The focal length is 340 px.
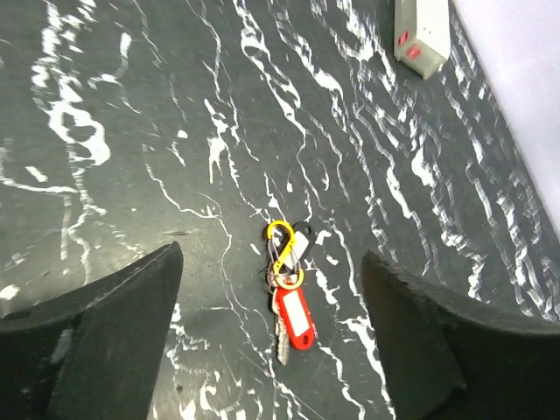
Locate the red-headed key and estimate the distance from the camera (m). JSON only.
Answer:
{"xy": [296, 318], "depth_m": 0.243}

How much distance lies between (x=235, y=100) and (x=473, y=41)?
1.546ft

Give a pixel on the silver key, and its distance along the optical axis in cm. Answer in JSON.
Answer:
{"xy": [282, 339], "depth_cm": 23.7}

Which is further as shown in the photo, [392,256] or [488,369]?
[392,256]

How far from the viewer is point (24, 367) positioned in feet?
0.190

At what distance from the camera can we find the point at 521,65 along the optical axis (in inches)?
19.61

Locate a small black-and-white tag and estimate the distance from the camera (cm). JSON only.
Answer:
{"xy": [303, 244], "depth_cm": 26.6}

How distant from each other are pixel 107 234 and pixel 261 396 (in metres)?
0.142

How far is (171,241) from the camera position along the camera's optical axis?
0.218 metres

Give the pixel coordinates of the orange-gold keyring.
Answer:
(281,248)

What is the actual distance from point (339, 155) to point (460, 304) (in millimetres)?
237

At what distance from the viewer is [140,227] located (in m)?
0.211

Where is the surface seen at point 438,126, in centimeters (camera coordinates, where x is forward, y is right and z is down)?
(40.0, 19.4, -10.1)

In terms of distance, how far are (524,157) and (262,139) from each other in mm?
438

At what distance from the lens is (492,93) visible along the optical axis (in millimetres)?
490

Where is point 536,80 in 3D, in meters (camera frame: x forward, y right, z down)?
(0.488, 0.379, -0.190)

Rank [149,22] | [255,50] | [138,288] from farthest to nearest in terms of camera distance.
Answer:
[255,50], [149,22], [138,288]

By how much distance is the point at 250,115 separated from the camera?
271 mm

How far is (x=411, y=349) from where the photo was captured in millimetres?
96

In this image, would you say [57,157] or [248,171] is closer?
[57,157]

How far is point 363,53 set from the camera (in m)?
0.362
